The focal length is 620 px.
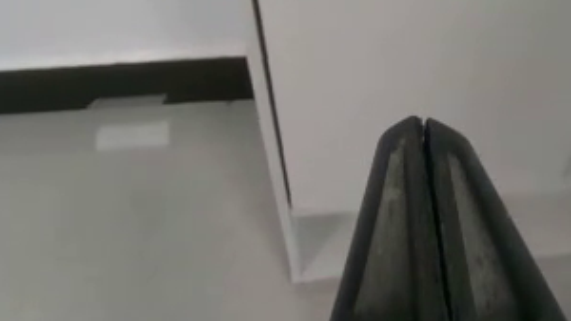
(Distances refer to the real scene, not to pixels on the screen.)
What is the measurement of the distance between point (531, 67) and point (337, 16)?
0.14 m

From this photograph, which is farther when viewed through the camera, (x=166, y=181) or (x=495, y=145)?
(x=166, y=181)

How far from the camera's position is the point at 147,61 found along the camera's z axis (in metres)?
0.71

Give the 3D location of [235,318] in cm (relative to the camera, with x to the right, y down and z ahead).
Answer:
(-4.4, 14.5, 58.1)

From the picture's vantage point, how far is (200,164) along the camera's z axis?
693 millimetres

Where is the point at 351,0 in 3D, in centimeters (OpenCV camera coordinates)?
(3.8, -9.0, 34.8)

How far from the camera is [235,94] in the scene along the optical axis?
743 millimetres

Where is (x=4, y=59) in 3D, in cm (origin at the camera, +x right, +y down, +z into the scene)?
(-29.6, -10.8, 71.2)

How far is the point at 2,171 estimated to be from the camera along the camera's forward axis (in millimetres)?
703

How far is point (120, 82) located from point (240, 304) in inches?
11.69

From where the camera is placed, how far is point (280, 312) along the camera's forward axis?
0.58 m

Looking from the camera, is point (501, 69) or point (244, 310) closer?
point (501, 69)

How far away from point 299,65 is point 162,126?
1.237ft

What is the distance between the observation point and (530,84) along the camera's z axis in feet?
1.34

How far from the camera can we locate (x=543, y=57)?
0.39 metres

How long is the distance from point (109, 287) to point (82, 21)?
0.28 metres

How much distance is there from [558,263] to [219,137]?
38.9 centimetres

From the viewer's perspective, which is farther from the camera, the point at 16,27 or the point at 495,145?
the point at 16,27

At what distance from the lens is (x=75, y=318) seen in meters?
0.59

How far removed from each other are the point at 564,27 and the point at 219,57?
41.8 cm

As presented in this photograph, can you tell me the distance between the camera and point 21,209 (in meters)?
0.67
